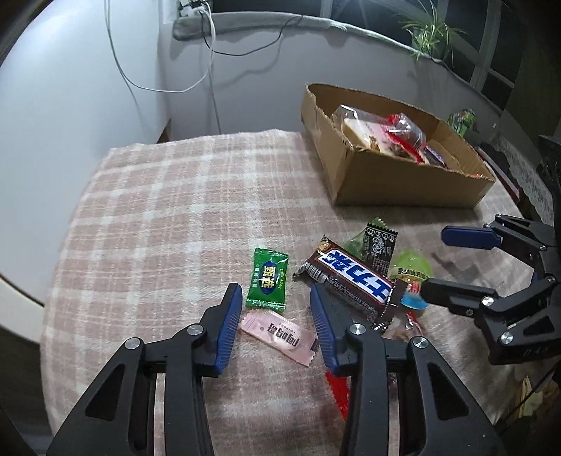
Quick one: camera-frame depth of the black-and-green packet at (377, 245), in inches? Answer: ~6.1 in
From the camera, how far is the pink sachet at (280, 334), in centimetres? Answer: ~12.0 cm
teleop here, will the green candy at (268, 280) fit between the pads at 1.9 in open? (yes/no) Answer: Yes
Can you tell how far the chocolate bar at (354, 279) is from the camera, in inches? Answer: ~5.1 in
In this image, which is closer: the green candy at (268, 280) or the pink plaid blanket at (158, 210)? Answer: The green candy
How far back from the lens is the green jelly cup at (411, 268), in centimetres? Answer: ~13.9 cm
